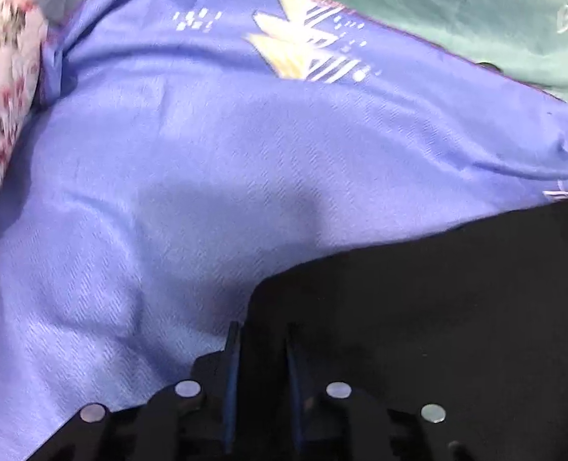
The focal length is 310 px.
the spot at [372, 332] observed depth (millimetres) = 133
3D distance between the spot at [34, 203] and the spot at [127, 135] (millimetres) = 76
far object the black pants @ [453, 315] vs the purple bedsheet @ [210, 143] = purple bedsheet
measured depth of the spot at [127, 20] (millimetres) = 176
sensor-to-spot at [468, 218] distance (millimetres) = 178
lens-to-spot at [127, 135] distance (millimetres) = 166
